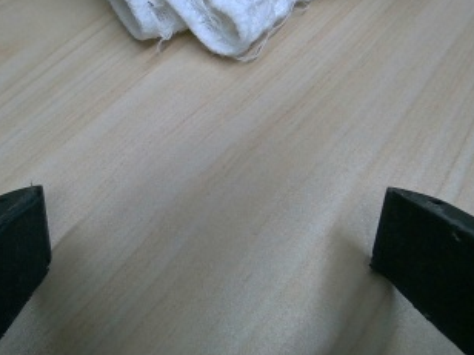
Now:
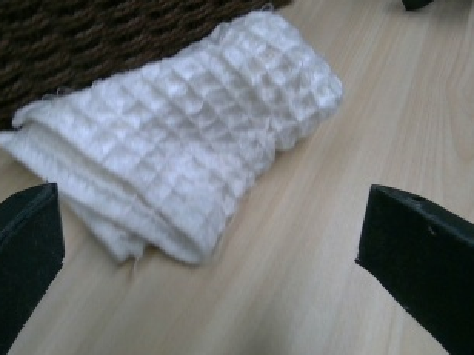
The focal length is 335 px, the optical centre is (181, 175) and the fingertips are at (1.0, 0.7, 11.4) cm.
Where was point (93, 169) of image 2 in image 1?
out of view
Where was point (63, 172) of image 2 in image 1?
out of view
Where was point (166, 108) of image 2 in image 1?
out of view
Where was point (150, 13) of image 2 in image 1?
out of view
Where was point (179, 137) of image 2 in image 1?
out of view
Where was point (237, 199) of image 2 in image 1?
[293, 1]
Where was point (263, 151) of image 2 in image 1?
out of view
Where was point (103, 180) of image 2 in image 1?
out of view
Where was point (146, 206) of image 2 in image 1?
out of view
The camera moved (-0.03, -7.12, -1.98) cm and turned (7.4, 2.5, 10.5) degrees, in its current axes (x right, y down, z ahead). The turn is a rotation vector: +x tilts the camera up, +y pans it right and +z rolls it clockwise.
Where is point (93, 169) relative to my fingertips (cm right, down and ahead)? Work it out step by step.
Match in image 1: out of view, so can't triangulate
Estimated depth: about 15.1 cm
Right of the camera = (x - centre x) * depth / focal length = (93 - 181) * 15.1 / 335 = -4.0 cm
Down from the camera = (y - centre y) * depth / focal length = (169 - 175) * 15.1 / 335 = -0.3 cm
From the fingertips = (right, down, depth) - fingertips = (-4.0, -0.3, 15.1) - (1.0, 0.7, 11.4) = (-5.0, -1.0, 3.7) cm
Between the fingers? no
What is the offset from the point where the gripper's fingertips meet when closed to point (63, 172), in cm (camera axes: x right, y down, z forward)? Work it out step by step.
Match in image 1: out of view, so can't triangulate
Estimated depth: about 15.7 cm
Right of the camera = (x - centre x) * depth / focal length = (63 - 181) * 15.7 / 335 = -5.5 cm
Down from the camera = (y - centre y) * depth / focal length = (172 - 175) * 15.7 / 335 = -0.1 cm
From the fingertips = (right, down, depth) - fingertips = (-5.5, -0.1, 15.7) - (1.0, 0.7, 11.4) = (-6.5, -0.8, 4.3) cm
Between the fingers? no
